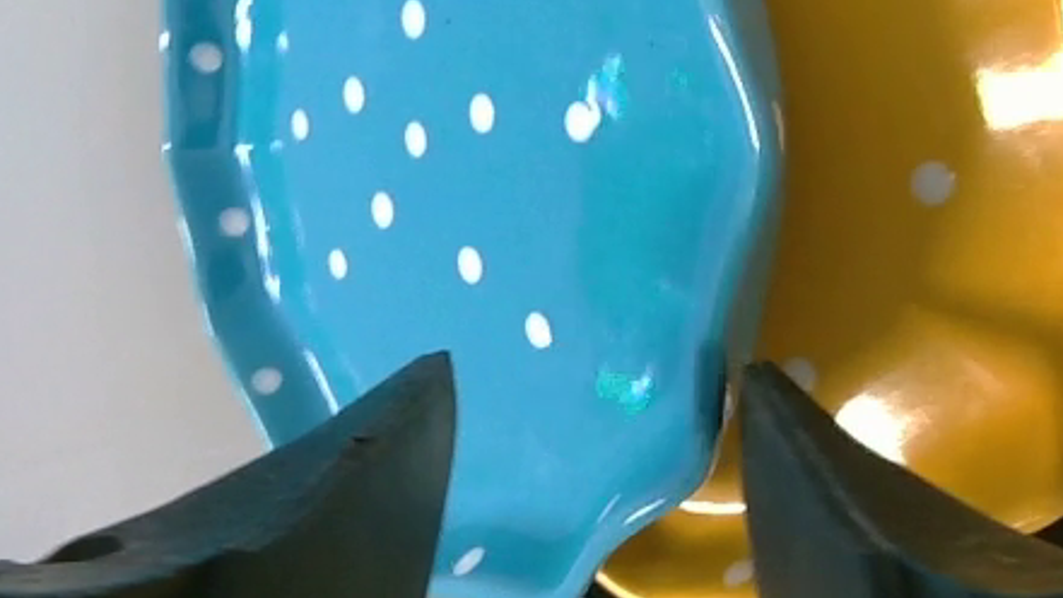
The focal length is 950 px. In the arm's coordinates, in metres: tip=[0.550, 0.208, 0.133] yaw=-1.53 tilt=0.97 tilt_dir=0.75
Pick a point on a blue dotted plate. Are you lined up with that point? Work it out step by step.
Blue dotted plate: pixel (476, 119)
Going straight down, the gripper lands at: (668, 353)
Offset right in the image ≈ -0.050 m
Offset up in the image ≈ 0.037 m
Image right, in the arm's axes = (cos(yaw), sin(yaw)) = (cos(-1.53), sin(-1.53)) = (0.041, -0.999)
Image up, in the arm's axes = (-sin(yaw), cos(yaw)) = (0.999, 0.041)
Move = offset right · image right + offset up · image up = -0.050 · (0.041, -0.999) + 0.037 · (0.999, 0.041) = (0.035, 0.051) m
Goal = tip + move = (0.550, 0.208) + (0.035, 0.051) = (0.585, 0.259) m
Distance to move = √(0.035² + 0.051²) = 0.062 m
Lined up (within 0.02 m)? 0.062 ≥ 0.02, so no
